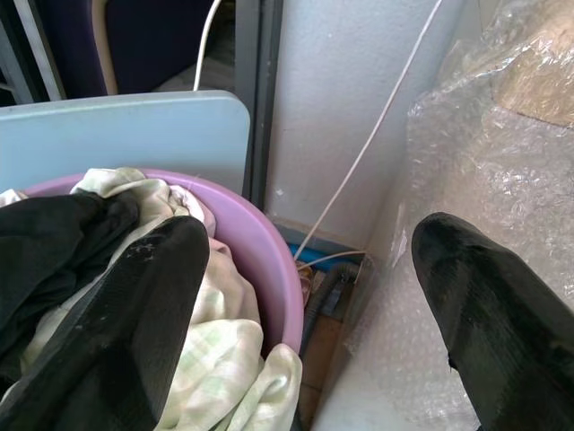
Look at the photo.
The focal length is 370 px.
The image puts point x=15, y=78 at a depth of 102.7 cm.
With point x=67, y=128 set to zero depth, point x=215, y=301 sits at -7.6 cm.
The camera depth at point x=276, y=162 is 97.9 cm.
